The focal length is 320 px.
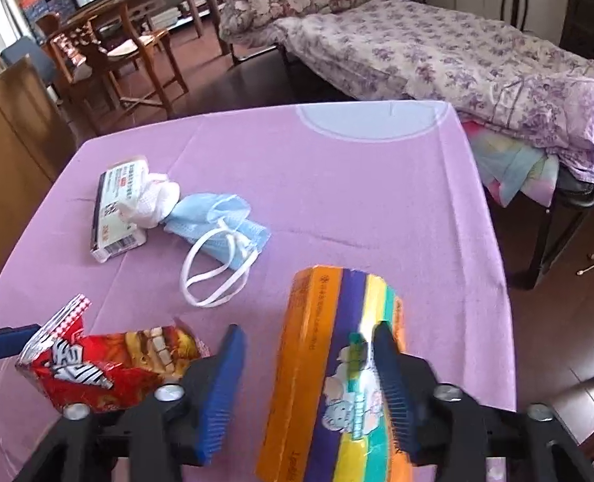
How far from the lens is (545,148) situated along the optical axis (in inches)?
17.29

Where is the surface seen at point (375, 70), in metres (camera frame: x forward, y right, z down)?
(0.714, 0.192, -0.430)

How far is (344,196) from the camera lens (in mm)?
224

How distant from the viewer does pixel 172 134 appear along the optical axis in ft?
1.079

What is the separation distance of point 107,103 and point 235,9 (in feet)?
3.820

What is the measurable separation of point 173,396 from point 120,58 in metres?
1.438

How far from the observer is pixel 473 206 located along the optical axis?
7.81 inches

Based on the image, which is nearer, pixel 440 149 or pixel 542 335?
pixel 440 149

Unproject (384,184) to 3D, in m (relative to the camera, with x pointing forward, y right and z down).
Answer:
(0.224, 0.063, -0.041)

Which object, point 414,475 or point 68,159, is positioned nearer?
point 414,475

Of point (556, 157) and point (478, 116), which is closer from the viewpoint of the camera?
point (556, 157)

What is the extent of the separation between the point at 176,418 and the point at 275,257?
13.9 centimetres

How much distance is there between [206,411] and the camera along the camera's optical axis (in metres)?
0.073

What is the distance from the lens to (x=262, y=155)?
270 mm

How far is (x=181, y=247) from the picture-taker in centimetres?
22.3

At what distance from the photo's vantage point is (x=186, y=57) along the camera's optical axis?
6.722 feet

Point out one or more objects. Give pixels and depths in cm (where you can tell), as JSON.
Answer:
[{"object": "orange striped box", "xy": [340, 392], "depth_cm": 10.5}, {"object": "floral cover", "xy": [440, 46]}]

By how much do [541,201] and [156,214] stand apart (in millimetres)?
598
